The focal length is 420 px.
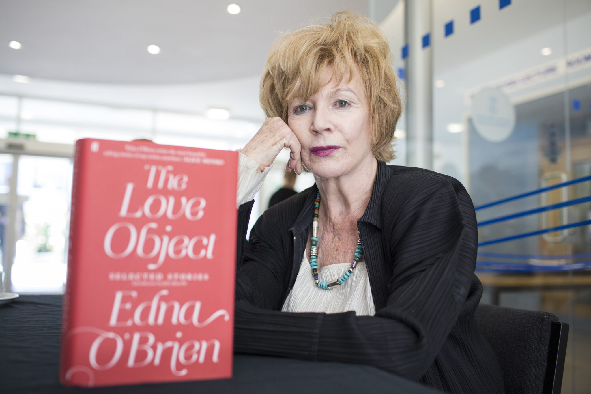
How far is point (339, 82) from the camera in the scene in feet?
3.57

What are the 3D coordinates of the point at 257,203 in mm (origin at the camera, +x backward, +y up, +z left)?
(-8867, -128, 793)

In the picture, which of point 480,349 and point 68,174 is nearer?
point 480,349

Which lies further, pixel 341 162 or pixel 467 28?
pixel 467 28

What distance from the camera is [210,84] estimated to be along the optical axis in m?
6.20

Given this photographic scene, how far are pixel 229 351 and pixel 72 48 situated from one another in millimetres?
5294

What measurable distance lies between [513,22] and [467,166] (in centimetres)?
93

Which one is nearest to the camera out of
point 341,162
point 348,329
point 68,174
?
point 348,329

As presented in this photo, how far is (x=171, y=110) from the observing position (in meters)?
7.55

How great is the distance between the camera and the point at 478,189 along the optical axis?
285 cm

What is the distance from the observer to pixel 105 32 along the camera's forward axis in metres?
4.38

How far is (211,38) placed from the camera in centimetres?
452

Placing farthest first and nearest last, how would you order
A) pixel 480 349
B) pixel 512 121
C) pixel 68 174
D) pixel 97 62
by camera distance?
pixel 68 174 → pixel 97 62 → pixel 512 121 → pixel 480 349

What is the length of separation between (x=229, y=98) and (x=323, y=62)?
19.9 ft

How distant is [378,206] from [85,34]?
450 centimetres

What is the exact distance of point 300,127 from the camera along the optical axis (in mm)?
1139

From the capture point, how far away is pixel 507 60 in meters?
2.62

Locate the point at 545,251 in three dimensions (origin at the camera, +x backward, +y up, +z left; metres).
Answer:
(-2.43, -0.32, -1.44)

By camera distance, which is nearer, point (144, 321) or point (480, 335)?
point (144, 321)

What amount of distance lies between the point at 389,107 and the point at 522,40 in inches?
71.9

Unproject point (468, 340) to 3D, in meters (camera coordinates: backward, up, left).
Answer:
(-0.90, -0.30, -0.37)

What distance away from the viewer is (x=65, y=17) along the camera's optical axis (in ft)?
13.4

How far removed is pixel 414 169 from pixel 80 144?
938mm
